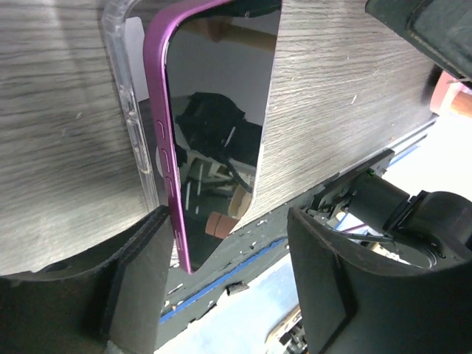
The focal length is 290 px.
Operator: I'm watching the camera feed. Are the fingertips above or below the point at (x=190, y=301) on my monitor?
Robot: above
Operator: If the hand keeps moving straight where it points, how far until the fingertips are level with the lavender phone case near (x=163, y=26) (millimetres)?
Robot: 9 mm
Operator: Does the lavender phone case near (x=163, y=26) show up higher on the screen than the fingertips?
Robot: yes
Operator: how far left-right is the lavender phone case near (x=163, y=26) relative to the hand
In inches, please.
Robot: 0.7 in to the left
